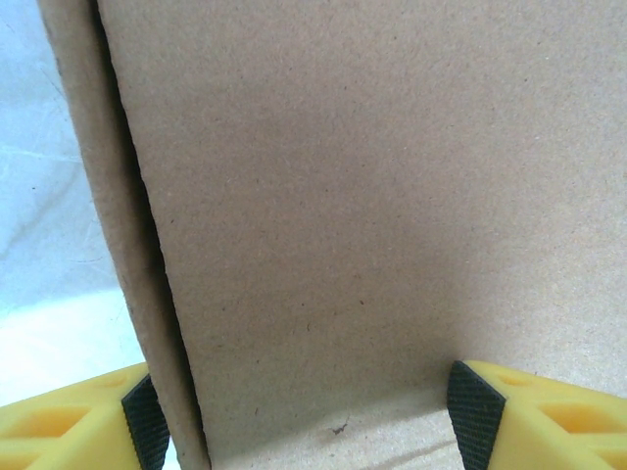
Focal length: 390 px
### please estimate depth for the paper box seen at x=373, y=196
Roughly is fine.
0.07m

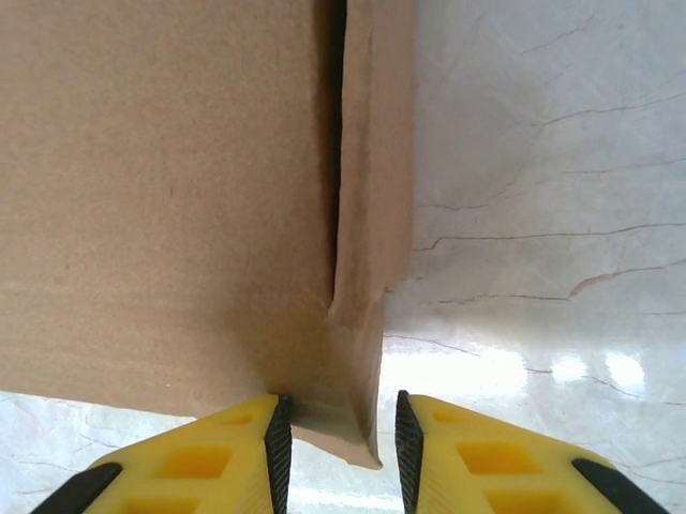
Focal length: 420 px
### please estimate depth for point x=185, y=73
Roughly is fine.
0.09m

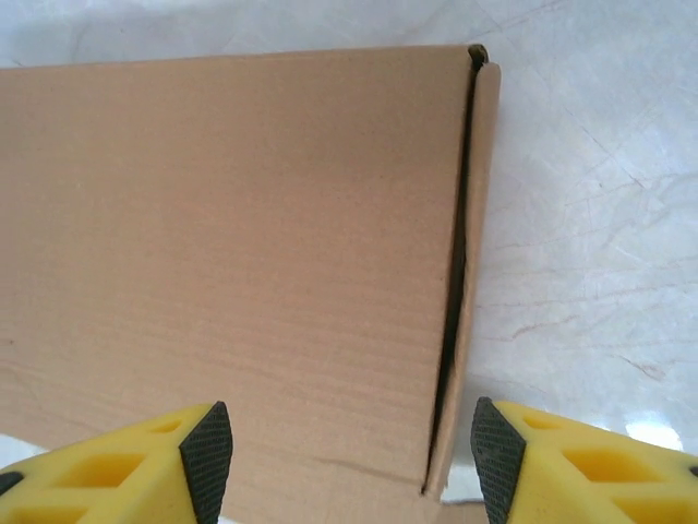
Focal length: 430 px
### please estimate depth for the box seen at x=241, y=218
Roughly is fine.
0.18m

